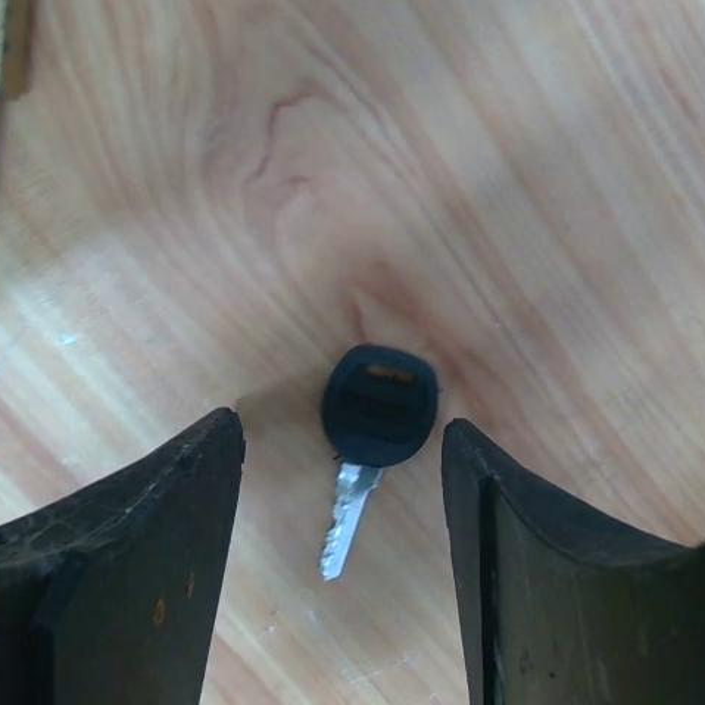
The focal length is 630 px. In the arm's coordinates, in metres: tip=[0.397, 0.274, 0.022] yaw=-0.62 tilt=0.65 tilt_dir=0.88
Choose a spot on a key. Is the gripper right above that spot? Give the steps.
Key: at (378, 426)
Where the gripper would land: (339, 424)
Error right in the image ≈ 0.009 m
Error up in the image ≈ 0.001 m
Image right, in the arm's axes = (cos(yaw), sin(yaw)) = (cos(-0.62), sin(-0.62)) = (0.814, -0.581)
Image up, in the arm's axes = (-sin(yaw), cos(yaw)) = (0.581, 0.814)
Move = error right · image right + error up · image up = 0.009 · (0.814, -0.581) + 0.001 · (0.581, 0.814) = (0.008, -0.004) m
Target = tip + move = (0.397, 0.274) + (0.008, -0.004) = (0.405, 0.270) m
Distance to move = √(0.008² + (-0.004)²) = 0.009 m
Lined up (within 0.02 m)? 0.009 < 0.02, so yes
